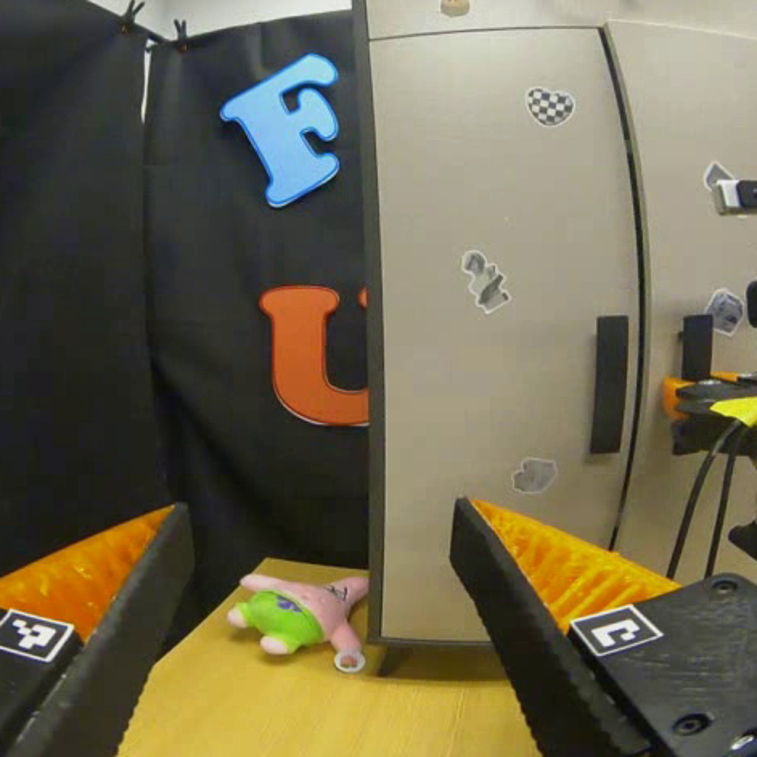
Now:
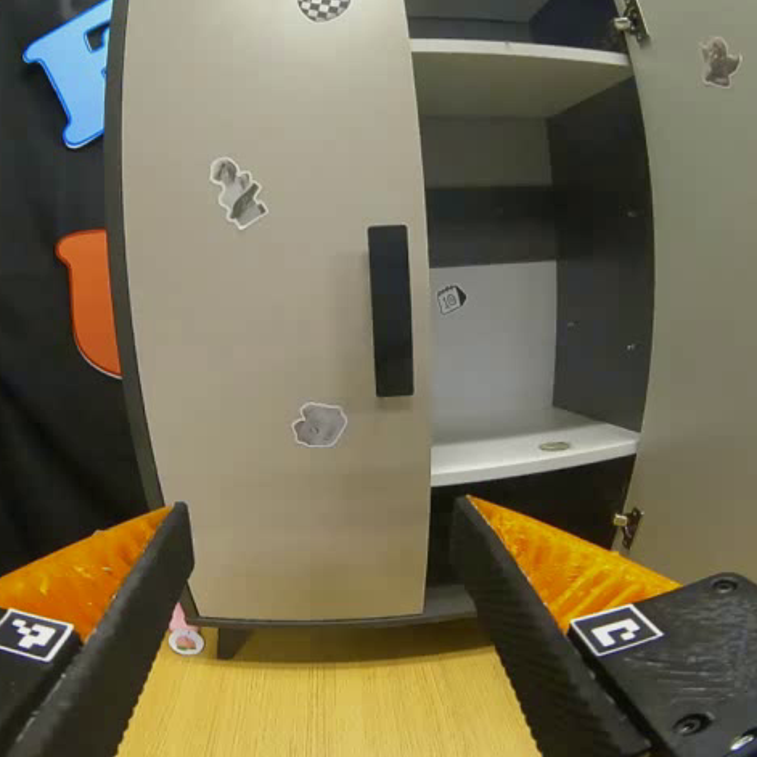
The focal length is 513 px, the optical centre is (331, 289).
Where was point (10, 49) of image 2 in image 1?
[204, 104]
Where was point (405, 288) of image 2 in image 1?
[623, 368]
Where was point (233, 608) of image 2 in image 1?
[405, 629]
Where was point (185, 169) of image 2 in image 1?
[438, 258]
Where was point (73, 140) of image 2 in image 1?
[275, 199]
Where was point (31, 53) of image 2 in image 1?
[228, 111]
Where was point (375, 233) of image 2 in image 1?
[602, 322]
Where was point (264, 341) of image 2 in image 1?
[500, 409]
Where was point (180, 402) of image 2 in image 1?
[418, 458]
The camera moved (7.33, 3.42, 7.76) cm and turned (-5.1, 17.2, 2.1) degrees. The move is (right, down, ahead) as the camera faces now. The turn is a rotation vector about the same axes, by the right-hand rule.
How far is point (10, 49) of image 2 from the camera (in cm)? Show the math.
Match in image 1: (204, 104)
Lens distortion: too large to triangulate
Estimated depth ≈ 81.3 cm
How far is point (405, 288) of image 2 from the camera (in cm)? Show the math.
Match in image 1: (623, 368)
Lens distortion: too large to triangulate
Estimated depth ≈ 38.1 cm
